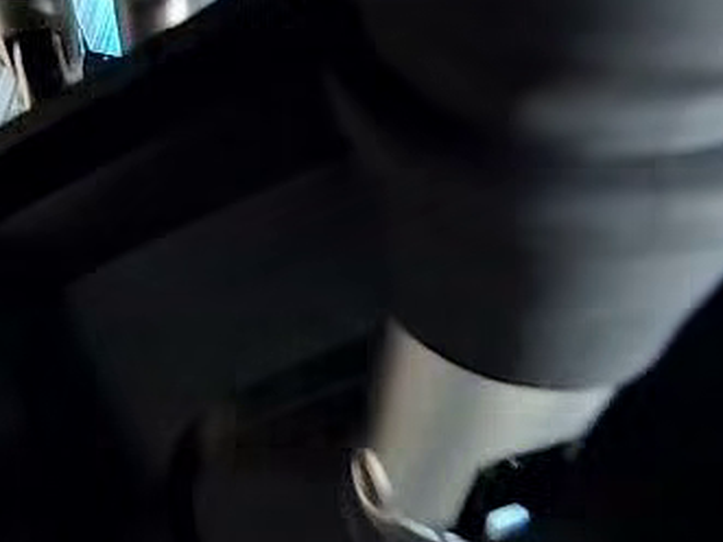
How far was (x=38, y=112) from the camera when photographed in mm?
109

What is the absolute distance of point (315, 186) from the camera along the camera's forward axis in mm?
125

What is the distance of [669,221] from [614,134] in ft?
0.036

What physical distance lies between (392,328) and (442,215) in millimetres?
19

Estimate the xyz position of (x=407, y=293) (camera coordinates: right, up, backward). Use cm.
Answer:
(0.5, -0.3, -7.7)

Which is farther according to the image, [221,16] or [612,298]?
[221,16]

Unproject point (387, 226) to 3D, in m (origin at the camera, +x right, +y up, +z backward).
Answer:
(0.003, 0.005, -0.075)

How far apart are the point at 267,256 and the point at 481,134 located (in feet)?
0.248

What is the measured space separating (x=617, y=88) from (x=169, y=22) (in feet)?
0.329

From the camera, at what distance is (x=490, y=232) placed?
67 millimetres

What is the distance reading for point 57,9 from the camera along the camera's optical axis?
124 mm

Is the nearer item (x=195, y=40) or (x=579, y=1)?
(x=579, y=1)

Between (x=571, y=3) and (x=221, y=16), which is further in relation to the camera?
(x=221, y=16)

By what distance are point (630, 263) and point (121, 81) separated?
0.272 feet

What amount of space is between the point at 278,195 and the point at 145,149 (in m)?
0.026

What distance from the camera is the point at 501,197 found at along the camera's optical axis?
0.211 ft

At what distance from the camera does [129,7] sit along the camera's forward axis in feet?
0.426

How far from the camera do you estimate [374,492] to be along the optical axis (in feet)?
0.311

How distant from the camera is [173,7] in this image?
12.8cm

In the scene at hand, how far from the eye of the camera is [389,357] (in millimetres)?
85

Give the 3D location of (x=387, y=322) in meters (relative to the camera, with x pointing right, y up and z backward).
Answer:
(0.003, -0.006, -0.083)
